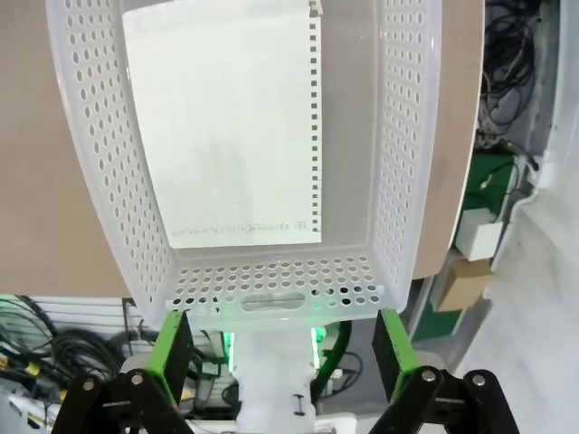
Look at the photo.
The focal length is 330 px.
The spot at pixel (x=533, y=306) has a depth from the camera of 45.6 inches.
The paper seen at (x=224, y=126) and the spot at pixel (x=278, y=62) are 2.5 inches apart.
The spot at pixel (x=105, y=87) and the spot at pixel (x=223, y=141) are 3.9 inches apart.
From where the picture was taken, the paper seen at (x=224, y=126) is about 9.4 inches away.
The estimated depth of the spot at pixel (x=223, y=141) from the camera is 9.6 inches.
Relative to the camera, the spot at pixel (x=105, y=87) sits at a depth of 7.3 inches.
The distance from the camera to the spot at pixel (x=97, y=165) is 7.1 inches.
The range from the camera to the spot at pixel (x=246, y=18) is 7.6 inches.
